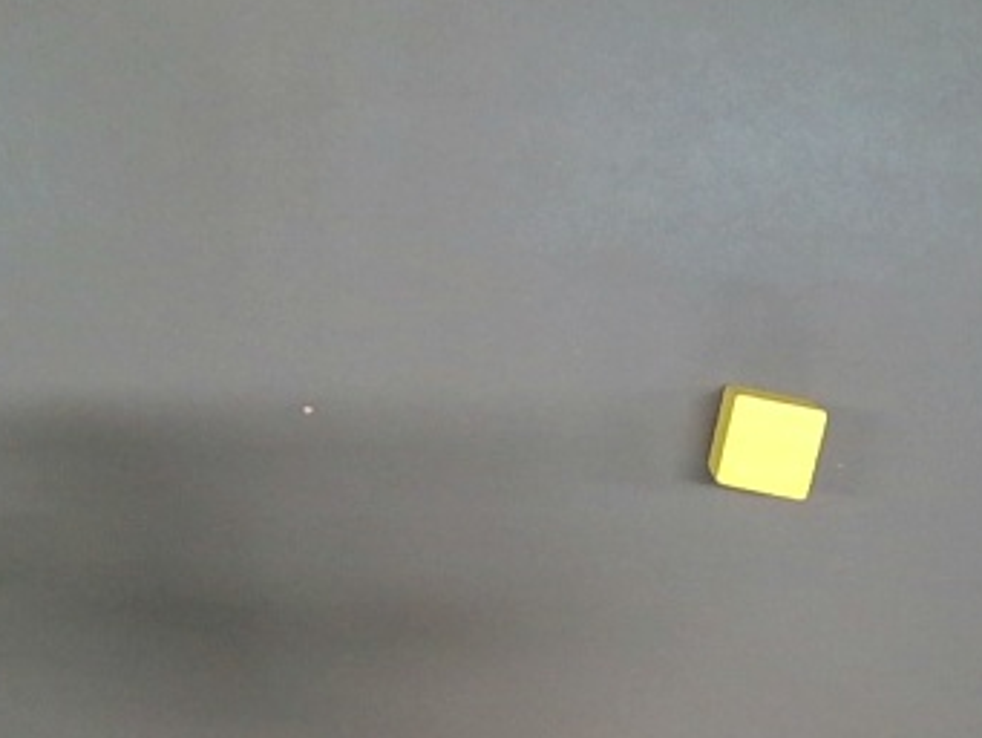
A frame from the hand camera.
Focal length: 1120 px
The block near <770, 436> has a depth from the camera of 58.8 cm.
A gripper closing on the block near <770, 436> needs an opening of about 5.6 cm.
